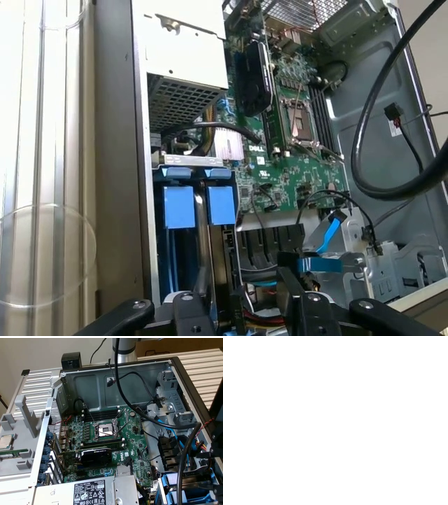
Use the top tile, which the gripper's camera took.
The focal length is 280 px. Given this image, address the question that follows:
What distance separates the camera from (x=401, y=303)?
0.816 ft

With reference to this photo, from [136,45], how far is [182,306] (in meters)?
0.15

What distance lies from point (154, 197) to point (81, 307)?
17.5cm

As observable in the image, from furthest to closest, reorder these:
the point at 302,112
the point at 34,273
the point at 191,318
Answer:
the point at 302,112
the point at 34,273
the point at 191,318

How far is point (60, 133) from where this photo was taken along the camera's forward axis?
0.29 metres

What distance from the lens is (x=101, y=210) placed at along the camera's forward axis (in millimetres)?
263

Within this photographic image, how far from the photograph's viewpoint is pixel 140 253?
0.15 metres

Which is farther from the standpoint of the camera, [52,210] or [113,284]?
[52,210]

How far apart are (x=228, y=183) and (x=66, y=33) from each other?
0.28 m

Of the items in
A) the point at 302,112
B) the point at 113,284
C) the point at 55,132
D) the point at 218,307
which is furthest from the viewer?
the point at 302,112

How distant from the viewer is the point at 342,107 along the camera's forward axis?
50.4 cm

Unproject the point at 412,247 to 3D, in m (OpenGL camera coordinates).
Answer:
(0.248, -0.100, -0.357)

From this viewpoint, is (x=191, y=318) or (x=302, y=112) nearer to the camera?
(x=191, y=318)

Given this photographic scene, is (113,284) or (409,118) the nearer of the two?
(113,284)

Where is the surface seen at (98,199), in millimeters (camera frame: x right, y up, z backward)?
(-129, -29, -283)

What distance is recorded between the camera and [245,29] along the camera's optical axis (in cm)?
39.5

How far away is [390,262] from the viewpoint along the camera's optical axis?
14.61 inches

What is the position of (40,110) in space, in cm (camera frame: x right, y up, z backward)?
(-19.5, 6.5, -29.0)

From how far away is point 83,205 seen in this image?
0.29 meters

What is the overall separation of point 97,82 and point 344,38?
411 millimetres

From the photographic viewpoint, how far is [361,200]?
468mm

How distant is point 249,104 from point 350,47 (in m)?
0.26

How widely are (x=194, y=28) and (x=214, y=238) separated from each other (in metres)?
0.15
